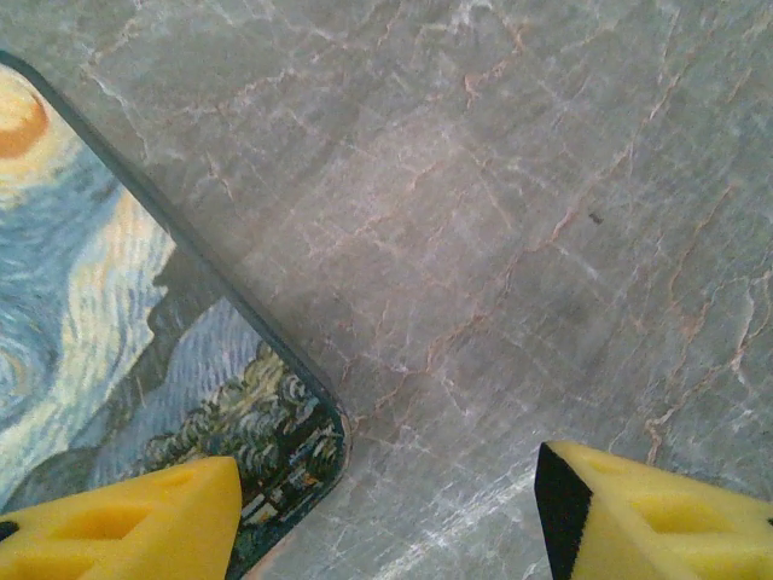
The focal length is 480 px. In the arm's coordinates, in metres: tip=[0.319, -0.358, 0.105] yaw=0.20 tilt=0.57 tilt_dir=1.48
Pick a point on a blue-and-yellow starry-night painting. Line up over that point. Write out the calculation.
Blue-and-yellow starry-night painting: at (138, 367)
Where the gripper would land: (348, 403)
Offset right in the image ≈ -0.052 m
Offset up in the image ≈ 0.020 m
Image right, in the arm's axes = (cos(yaw), sin(yaw)) = (cos(0.20), sin(0.20)) = (0.980, 0.199)
Image up, in the arm's axes = (-sin(yaw), cos(yaw)) = (-0.199, 0.980)
Move = offset right · image right + offset up · image up = -0.052 · (0.980, 0.199) + 0.020 · (-0.199, 0.980) = (-0.055, 0.009) m
Goal = tip + move = (0.319, -0.358) + (-0.055, 0.009) = (0.264, -0.349) m
Length of the move = √((-0.055)² + 0.009²) = 0.056 m
Lined up already (within 0.02 m)? 0.056 ≥ 0.02, so no
